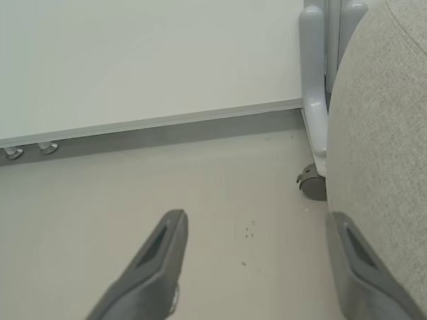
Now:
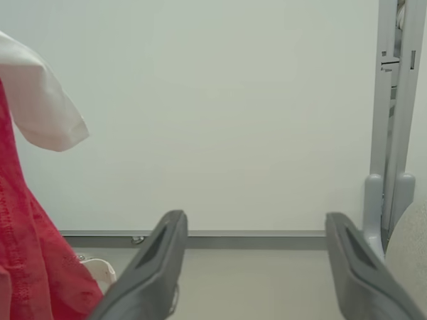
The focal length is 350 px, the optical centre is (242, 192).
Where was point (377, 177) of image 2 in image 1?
[315, 10]
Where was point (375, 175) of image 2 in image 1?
[312, 8]
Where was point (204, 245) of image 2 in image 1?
[105, 149]
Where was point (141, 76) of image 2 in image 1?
out of view
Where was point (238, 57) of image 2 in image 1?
out of view
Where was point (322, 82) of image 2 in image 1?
out of view
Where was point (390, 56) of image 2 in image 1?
out of view
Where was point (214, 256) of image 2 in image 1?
[119, 160]
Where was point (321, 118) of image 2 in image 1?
out of view
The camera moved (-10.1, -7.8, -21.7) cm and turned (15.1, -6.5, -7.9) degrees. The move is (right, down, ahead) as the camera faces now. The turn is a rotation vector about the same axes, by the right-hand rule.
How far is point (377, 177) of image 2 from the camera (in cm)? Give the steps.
Same point in image 1: (315, 10)
Lens distortion: small
Corrected for the turn = (315, 10) rotated by (-15.1, 6.5, 7.9) degrees = (366, 124)
Parallax in y = 124 - 177 = -53 px
Pixels from centre = 124 - 192 = -68 px
Depth = (focal length * move down - pixels from centre * move ahead) / parallax = (350 * (-7.8) - (-68) * (-21.7)) / (-53) = (-2730 - 1475.6) / (-53) = -4205.6 / (-53) = 79.4 cm
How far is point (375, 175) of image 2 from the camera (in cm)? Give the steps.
Same point in image 1: (312, 8)
Lens distortion: small
Corrected for the turn = (312, 8) rotated by (-15.1, 6.5, 7.9) degrees = (363, 122)
Parallax in y = 122 - 175 = -53 px
Pixels from centre = 122 - 192 = -70 px
Depth = (focal length * move down - pixels from centre * move ahead) / parallax = (350 * (-7.8) - (-70) * (-21.7)) / (-53) = (-2730 - 1519) / (-53) = -4249 / (-53) = 80.2 cm
